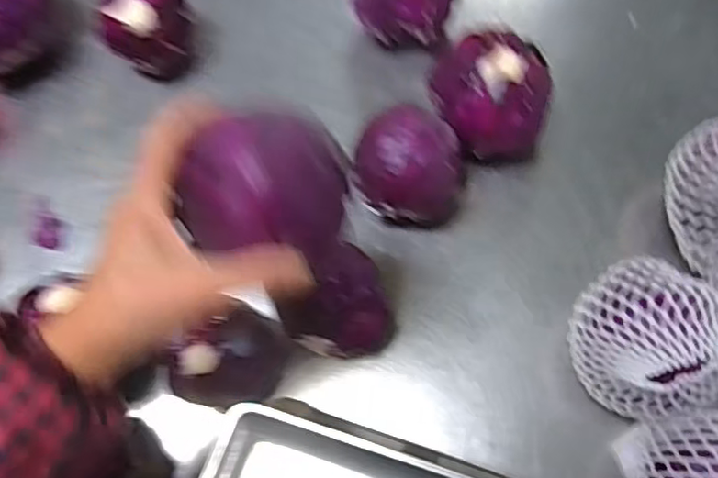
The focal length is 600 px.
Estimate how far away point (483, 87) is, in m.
0.521
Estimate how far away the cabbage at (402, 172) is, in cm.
54.9
